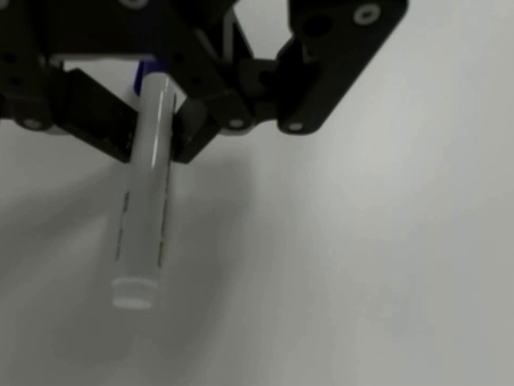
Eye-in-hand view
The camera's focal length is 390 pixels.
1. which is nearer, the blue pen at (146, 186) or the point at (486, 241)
the blue pen at (146, 186)
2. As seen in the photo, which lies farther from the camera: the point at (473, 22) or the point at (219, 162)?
the point at (473, 22)
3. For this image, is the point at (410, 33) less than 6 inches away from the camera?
nope
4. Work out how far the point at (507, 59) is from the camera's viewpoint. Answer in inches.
9.3 inches
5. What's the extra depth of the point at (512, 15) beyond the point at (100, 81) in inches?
5.9 inches
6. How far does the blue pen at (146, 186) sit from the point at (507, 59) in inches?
8.6 inches
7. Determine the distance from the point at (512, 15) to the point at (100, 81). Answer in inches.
10.5 inches
